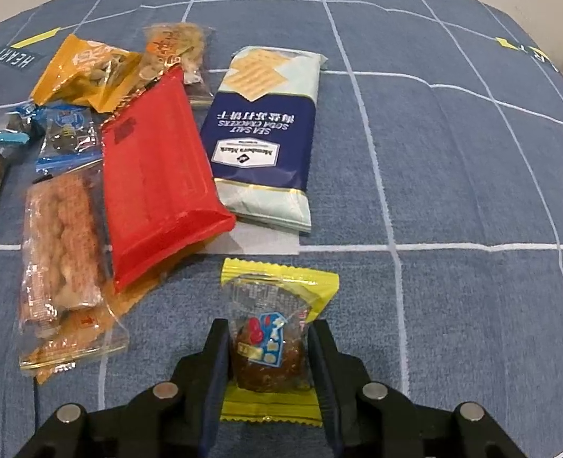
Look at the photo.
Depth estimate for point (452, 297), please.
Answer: 13.4 centimeters
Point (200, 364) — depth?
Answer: 8.2 centimeters
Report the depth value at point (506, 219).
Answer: 15.5 centimeters
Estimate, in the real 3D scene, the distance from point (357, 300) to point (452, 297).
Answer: 4.8 centimeters
